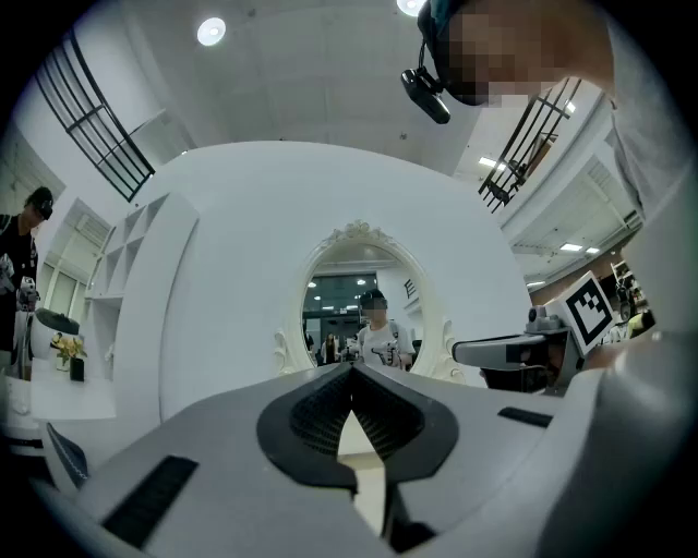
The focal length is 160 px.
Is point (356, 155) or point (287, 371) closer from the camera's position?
point (287, 371)

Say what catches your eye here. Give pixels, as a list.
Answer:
- oval mirror (354, 289)

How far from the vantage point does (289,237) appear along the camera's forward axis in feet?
2.34

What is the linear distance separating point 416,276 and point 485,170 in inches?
208.16

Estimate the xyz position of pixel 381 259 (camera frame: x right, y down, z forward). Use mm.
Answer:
(135, -89, 682)

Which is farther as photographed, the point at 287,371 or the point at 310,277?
the point at 310,277

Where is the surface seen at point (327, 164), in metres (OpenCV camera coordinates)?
(-0.139, -0.768, 0.942)

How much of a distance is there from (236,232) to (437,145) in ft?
15.51

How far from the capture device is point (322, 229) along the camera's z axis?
28.30 inches

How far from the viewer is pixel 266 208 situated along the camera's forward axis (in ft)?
2.61

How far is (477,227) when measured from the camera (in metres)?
0.75

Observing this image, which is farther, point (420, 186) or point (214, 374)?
point (420, 186)

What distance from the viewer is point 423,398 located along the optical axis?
58mm

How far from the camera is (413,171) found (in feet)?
3.02

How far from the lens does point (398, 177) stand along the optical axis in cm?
88.2

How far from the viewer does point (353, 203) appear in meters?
0.78

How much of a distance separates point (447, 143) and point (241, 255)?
15.848 ft

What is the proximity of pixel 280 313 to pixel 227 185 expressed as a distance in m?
1.07
